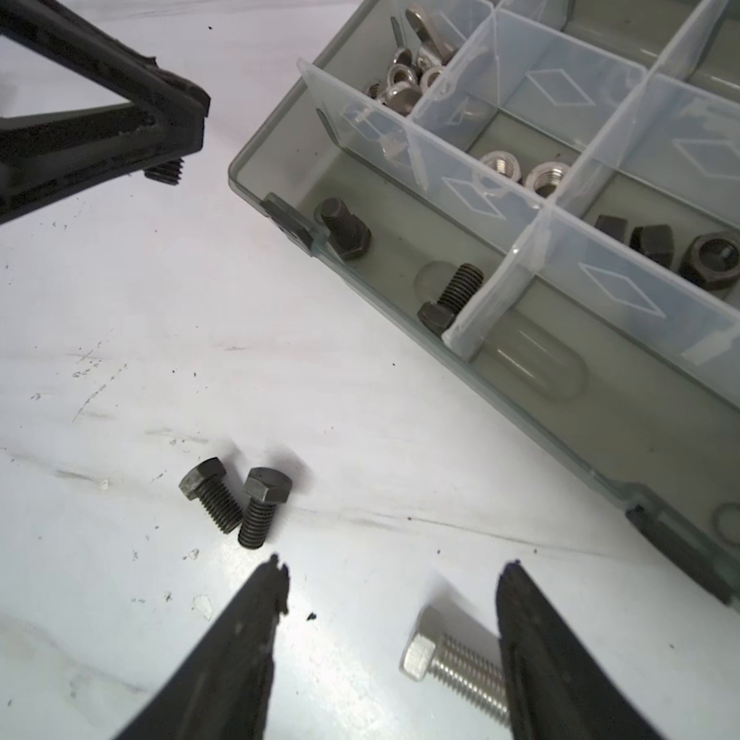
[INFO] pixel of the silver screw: (454,660)
